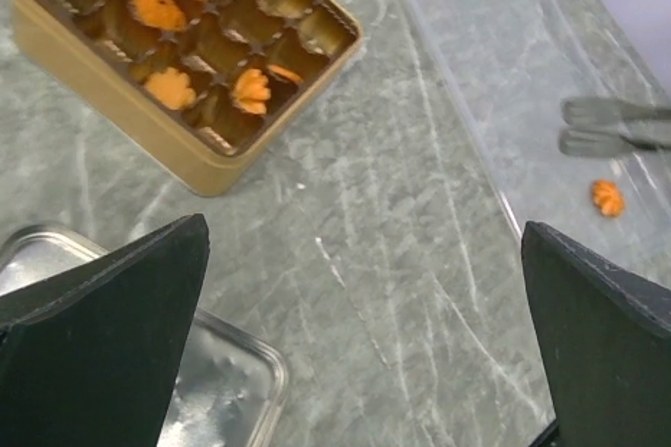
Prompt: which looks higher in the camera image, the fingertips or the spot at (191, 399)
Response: The fingertips.

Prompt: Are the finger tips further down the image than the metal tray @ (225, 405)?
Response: No.

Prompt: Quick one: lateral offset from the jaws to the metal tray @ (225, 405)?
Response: Left: 9.1cm.

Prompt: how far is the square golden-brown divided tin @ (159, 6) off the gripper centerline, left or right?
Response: Left: 15.5cm.

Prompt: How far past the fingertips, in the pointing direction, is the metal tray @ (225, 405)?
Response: Around 2.1cm.

